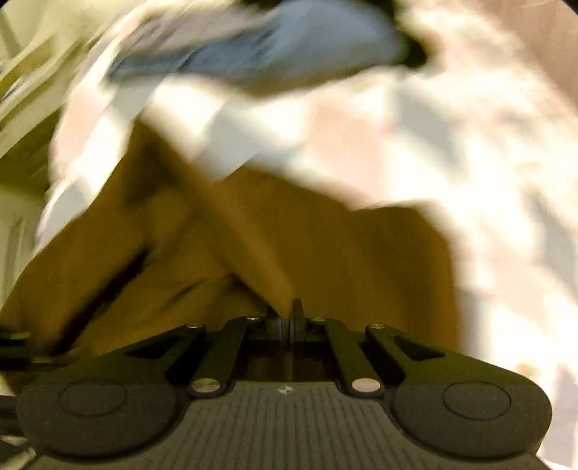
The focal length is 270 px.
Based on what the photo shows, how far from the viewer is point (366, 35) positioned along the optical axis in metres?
0.293

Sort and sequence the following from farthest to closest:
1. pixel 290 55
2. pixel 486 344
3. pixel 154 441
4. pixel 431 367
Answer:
pixel 290 55 → pixel 486 344 → pixel 431 367 → pixel 154 441

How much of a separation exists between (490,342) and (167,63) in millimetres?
553

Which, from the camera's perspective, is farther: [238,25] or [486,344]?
[238,25]

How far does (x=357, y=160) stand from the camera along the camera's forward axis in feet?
0.937

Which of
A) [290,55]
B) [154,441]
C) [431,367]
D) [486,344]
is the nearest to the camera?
[154,441]

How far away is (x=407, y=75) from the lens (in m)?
0.351

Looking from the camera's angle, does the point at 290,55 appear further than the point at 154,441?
Yes

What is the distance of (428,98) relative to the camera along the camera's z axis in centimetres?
33.4

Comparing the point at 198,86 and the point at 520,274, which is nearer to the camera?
the point at 520,274

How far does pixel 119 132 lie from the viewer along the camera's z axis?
30.3 centimetres

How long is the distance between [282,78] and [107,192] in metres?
0.260

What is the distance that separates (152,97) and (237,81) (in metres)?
0.129

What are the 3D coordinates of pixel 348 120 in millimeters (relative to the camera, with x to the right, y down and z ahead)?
(75, -160, 312)

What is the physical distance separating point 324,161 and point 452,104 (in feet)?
0.893

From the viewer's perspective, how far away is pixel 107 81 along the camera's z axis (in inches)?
12.88

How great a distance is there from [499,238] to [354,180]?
193mm

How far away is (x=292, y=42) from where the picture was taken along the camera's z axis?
0.850ft

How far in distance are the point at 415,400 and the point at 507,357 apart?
0.824ft

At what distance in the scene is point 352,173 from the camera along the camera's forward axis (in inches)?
10.93

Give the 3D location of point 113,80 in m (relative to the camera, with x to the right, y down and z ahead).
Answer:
(-0.313, -0.292, 0.328)

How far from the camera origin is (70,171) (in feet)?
0.955

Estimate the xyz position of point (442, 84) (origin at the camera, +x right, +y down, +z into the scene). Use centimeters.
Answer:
(26.8, -28.3, 35.4)
